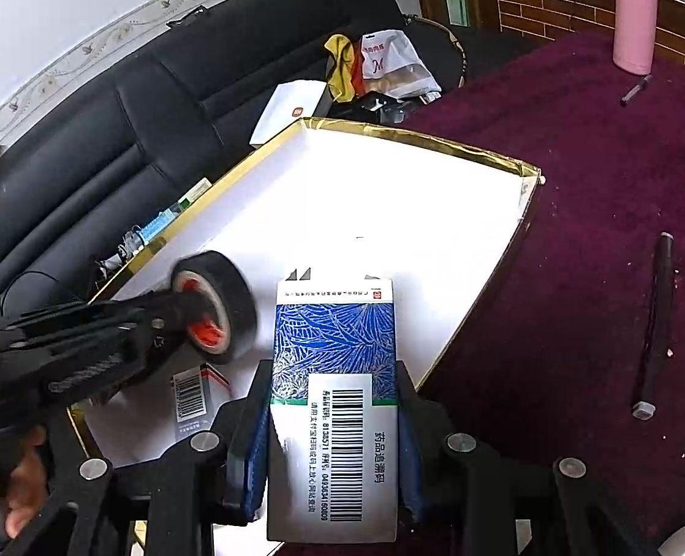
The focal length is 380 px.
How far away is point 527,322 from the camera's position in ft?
0.702

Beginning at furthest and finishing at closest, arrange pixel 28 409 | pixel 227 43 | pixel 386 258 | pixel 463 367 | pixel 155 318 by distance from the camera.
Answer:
pixel 227 43 → pixel 386 258 → pixel 463 367 → pixel 155 318 → pixel 28 409

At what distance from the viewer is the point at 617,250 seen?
0.223 meters

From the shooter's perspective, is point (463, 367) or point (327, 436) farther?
point (463, 367)

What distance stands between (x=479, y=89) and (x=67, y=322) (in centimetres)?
45.8

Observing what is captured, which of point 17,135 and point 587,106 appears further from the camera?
point 17,135

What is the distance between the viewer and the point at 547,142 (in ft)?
1.021

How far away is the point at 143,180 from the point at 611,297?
1.030m

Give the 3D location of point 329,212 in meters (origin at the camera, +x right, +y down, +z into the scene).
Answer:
(-0.010, -0.052, 0.299)

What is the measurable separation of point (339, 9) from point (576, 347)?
128.8 cm

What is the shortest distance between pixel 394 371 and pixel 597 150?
0.335m

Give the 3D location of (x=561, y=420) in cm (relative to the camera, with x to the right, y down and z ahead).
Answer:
(12.2, 7.9, 17.2)

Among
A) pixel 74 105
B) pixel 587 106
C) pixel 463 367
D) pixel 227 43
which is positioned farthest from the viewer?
pixel 227 43

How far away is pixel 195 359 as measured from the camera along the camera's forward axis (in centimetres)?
22.8

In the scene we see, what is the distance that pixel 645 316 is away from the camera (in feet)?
0.617

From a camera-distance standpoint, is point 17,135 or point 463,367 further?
point 17,135

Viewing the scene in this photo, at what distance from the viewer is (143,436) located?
189 millimetres

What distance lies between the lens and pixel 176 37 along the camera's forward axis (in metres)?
0.867

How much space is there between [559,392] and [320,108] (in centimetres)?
95.2

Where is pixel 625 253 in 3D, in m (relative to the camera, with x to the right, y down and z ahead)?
(0.210, -0.017, 0.219)

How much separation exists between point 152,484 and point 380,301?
0.259 ft

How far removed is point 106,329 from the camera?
0.130 m

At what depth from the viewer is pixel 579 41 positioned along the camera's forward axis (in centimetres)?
44.8
